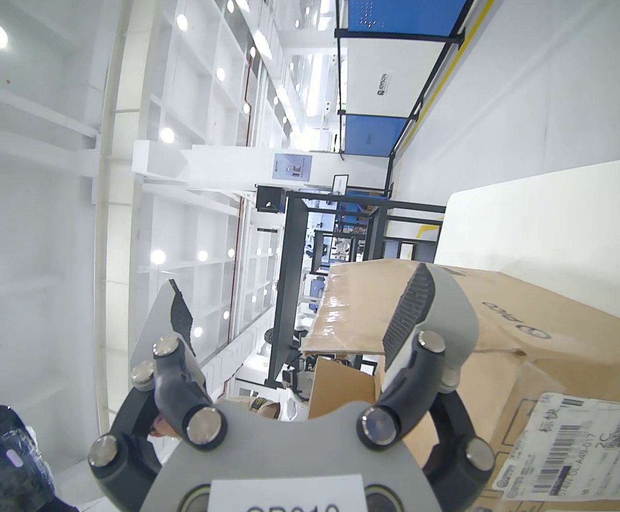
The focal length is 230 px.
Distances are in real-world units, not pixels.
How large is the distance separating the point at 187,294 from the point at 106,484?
5.14 metres

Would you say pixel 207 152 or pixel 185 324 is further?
pixel 207 152

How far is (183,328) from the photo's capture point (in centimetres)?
9.3

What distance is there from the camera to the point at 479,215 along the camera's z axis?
1.479 ft

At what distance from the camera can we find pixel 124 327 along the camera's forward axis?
3.42 m

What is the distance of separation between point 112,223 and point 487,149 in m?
4.65

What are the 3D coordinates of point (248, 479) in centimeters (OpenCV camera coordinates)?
(-1.2, 4.9, 4.8)

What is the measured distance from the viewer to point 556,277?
251mm

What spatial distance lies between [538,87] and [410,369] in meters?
1.75

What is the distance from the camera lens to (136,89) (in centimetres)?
311.4

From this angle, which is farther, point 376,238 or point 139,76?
point 139,76

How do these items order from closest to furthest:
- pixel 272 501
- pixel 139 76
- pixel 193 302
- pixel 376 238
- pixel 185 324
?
pixel 272 501 < pixel 185 324 < pixel 376 238 < pixel 139 76 < pixel 193 302

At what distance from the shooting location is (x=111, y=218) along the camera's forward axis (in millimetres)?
3517

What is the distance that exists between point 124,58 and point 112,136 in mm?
1134

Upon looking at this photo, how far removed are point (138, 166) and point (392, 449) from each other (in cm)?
412.7

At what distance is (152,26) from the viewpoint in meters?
2.96

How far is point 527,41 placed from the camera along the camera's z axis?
3.703 ft

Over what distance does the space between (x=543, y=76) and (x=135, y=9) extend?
15.970 ft

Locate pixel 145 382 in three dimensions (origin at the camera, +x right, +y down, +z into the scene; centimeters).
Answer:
(-5.0, 4.2, 7.1)

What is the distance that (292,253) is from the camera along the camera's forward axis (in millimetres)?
936

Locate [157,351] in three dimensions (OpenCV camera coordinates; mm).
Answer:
(-47, 33, 74)

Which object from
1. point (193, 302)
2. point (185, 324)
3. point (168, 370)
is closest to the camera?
point (168, 370)

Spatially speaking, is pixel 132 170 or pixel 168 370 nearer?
pixel 168 370
